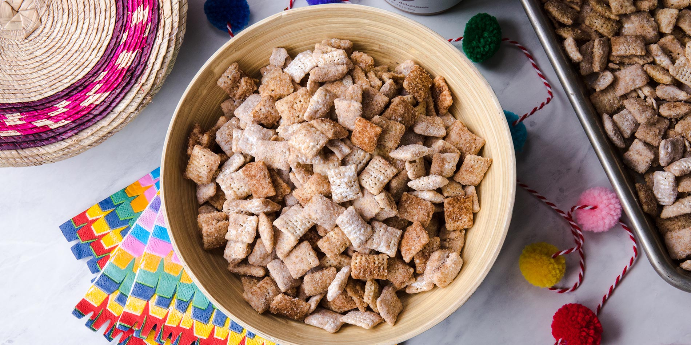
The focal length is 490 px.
[request] What's the distance from my viewpoint to the yellow pom pom @ x=541, y=265?
[reply] 36.2 centimetres
[request] Estimate the distance from the camera to the pink pom pom @ x=600, y=210.
[reply] 36.4 centimetres
[request] Give me the range from the camera to the point at x=38, y=247.
[reply] 39.9 centimetres
[request] Work out how far the point at x=586, y=183 is from the camera's viewpoint.
[reply] 38.2 centimetres
[request] Depth to the point at x=89, y=11, please.
[reply] 37.1 centimetres
